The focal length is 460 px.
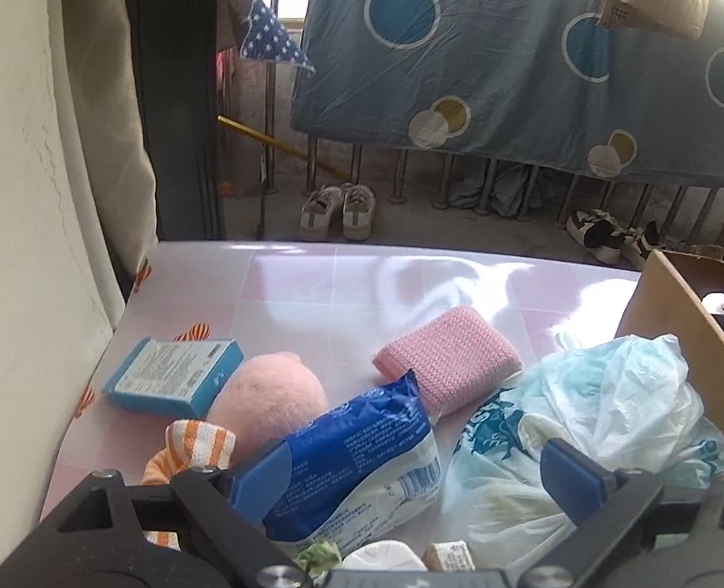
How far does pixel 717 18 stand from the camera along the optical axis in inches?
36.65

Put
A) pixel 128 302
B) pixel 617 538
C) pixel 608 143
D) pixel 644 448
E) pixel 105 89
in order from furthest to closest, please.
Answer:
pixel 608 143, pixel 128 302, pixel 105 89, pixel 644 448, pixel 617 538

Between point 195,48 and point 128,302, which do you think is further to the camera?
point 195,48

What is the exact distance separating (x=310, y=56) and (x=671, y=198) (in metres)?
1.379

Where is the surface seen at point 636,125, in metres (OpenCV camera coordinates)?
(0.873, -0.580, 1.227)

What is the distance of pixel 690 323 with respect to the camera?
30.7 centimetres

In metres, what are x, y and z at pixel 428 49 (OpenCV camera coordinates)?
(0.173, -0.728, 1.199)

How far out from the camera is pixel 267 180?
149.1 cm

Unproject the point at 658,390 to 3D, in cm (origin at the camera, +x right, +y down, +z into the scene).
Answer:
(17.7, 5.5, 22.8)

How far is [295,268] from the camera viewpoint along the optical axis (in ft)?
1.618

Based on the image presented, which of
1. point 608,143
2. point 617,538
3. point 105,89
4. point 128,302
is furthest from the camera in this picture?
point 608,143

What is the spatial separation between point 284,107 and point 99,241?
1.148 meters

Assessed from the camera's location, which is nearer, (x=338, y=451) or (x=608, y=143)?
(x=338, y=451)

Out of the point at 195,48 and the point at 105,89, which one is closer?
the point at 105,89

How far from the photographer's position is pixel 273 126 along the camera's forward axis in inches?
56.75

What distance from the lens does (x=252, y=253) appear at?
512 millimetres

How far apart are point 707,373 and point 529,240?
1.235m

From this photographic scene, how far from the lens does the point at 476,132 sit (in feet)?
4.400

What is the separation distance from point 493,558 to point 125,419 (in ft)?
0.987

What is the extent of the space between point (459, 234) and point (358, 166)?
41.2cm

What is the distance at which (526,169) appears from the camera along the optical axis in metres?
1.442

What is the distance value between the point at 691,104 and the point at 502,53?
676 millimetres

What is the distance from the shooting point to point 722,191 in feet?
4.406
